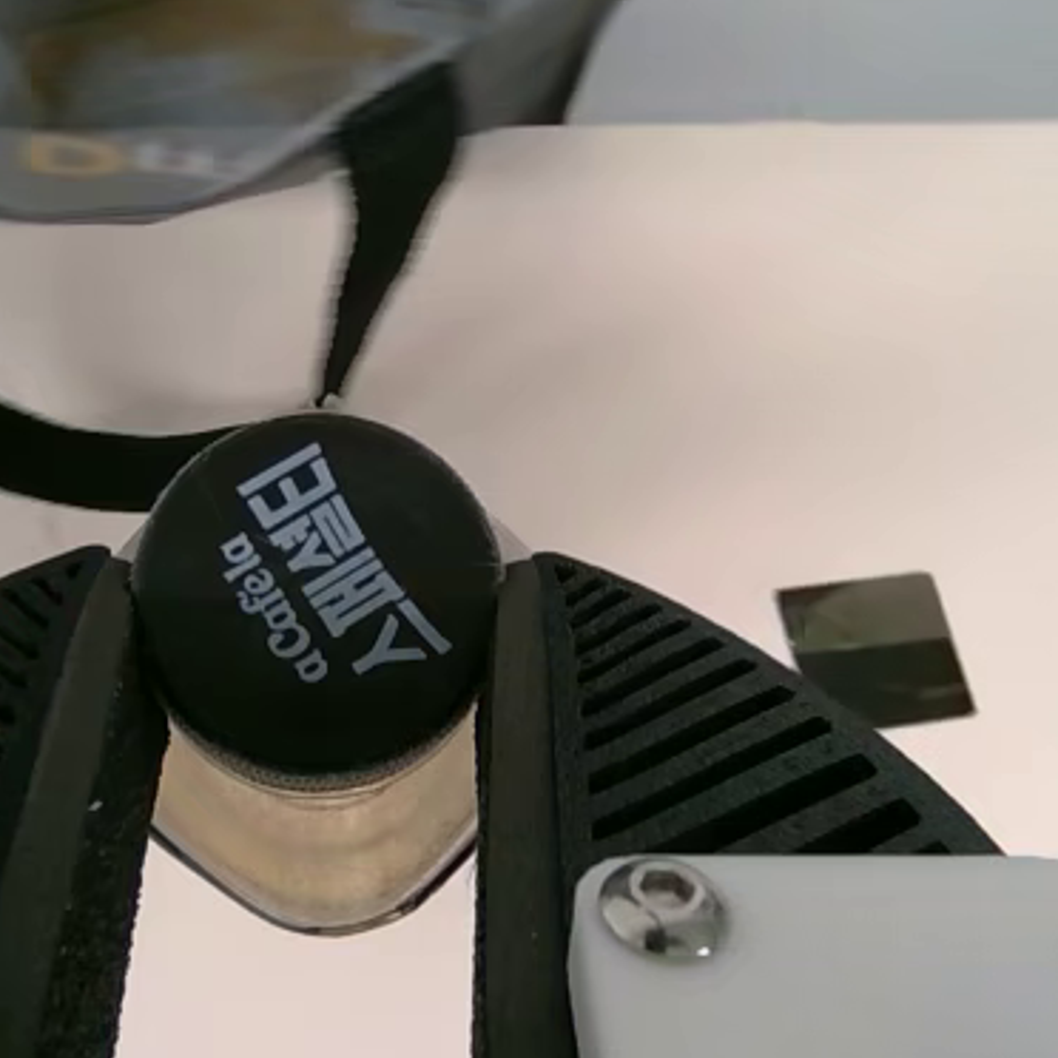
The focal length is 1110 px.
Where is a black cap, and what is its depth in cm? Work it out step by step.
Position in the image: (317, 578)
Opposite edges: (317, 413), (317, 780)
Size in the image = 780 − 413 = 367 px
Physical size ≈ 4.0 cm
Depth = focal length × physical size ÷ size in the image = 1110 × 4.0 ÷ 367 = 12.1 cm
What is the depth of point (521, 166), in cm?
43.5
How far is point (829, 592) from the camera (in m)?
0.383
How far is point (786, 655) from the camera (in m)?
0.371
